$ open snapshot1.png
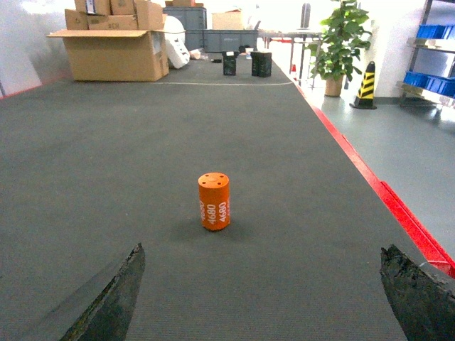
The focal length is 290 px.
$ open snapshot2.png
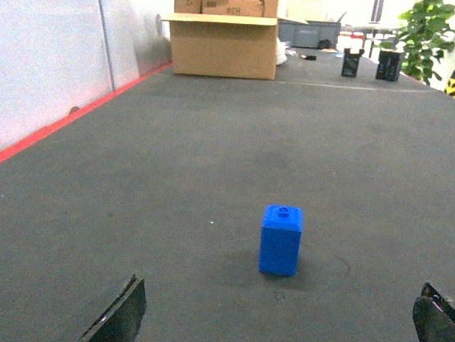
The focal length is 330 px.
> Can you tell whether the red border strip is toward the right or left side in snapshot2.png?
Left.
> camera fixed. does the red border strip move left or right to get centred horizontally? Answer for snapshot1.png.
Left.
